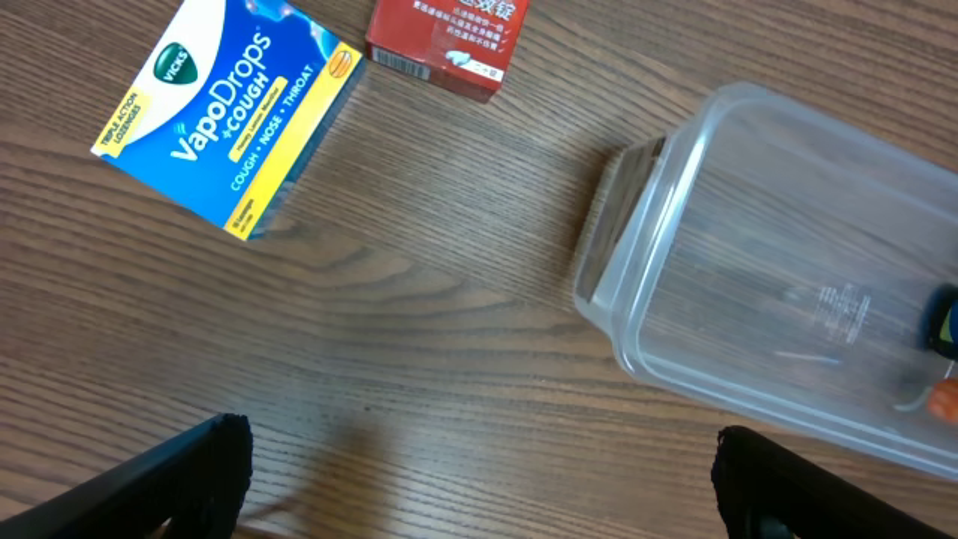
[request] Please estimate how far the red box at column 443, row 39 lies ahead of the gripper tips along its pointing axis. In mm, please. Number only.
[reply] 200
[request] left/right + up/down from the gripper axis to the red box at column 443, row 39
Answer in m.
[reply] left 0.019 and up 0.070
